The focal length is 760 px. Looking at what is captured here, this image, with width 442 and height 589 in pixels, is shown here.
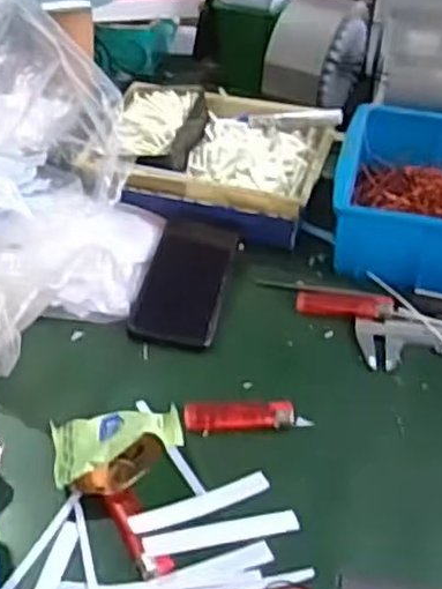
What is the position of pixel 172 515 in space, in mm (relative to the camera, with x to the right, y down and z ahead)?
(-35, 155, 545)

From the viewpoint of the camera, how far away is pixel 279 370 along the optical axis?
2.176 feet

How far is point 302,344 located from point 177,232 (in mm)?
179

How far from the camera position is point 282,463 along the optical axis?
0.589 meters

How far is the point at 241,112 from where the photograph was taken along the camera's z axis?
0.864m

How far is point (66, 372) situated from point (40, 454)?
90 mm

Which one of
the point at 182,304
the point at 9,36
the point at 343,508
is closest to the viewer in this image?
the point at 343,508

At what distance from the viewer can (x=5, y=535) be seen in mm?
530

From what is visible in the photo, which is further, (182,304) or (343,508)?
(182,304)

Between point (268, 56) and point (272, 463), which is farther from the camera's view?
point (268, 56)

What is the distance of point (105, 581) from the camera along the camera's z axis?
506 mm

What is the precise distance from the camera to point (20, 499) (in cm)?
54.9

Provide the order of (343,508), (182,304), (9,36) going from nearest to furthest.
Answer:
(343,508) < (9,36) < (182,304)

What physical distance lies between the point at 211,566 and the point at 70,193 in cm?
40.6

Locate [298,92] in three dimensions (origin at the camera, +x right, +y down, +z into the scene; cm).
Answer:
(9.3, -24.6, 93.7)

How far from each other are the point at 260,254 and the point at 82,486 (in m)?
0.328

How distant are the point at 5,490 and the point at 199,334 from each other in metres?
0.217

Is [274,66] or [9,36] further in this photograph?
[274,66]

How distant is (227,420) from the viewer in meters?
0.613

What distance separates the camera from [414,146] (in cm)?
85.3

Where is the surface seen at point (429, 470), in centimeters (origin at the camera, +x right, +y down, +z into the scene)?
(15.3, 13.0, 59.8)

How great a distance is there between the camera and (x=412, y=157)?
0.857 meters

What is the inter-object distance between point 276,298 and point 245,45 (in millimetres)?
507
